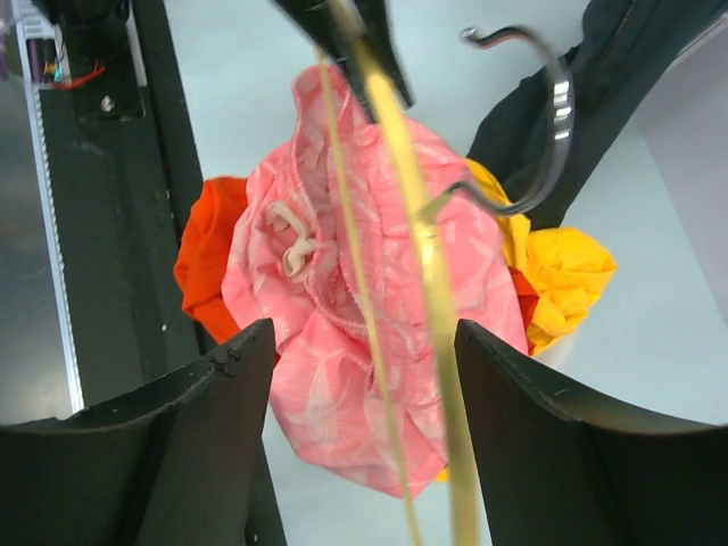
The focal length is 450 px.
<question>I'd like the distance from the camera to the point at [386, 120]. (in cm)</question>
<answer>18.1 cm.</answer>
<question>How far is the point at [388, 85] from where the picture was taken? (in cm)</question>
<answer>18.9 cm.</answer>
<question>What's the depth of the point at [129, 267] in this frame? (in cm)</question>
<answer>48.3 cm.</answer>
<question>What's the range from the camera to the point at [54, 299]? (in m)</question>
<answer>0.457 m.</answer>
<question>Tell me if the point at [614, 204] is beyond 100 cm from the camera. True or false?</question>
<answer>False.</answer>
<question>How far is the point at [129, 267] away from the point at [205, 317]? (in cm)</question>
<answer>16.1 cm.</answer>
